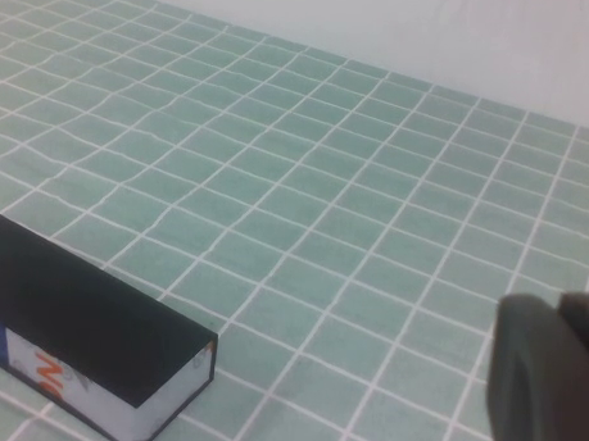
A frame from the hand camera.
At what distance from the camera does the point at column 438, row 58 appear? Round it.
33 inches from the camera.
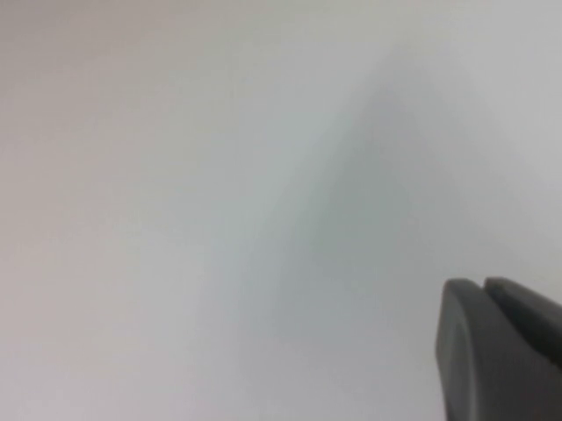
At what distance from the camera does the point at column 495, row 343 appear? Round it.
3 inches from the camera.
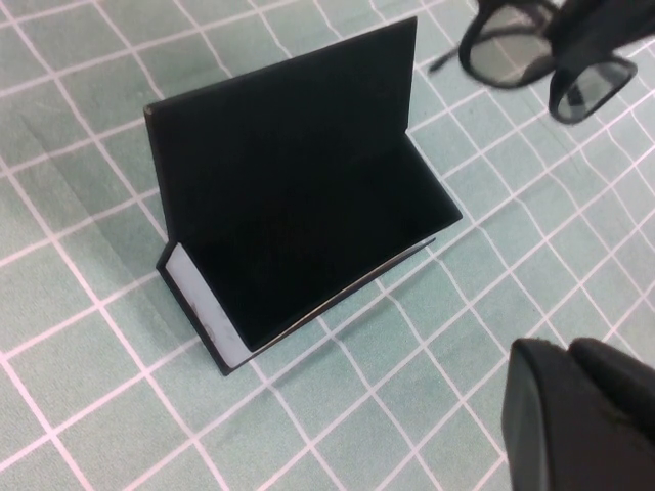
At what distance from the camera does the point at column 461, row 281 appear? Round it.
15 inches from the camera.
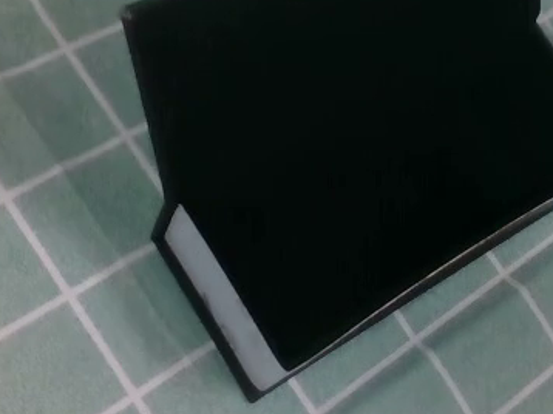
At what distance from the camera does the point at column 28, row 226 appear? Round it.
12 inches from the camera.
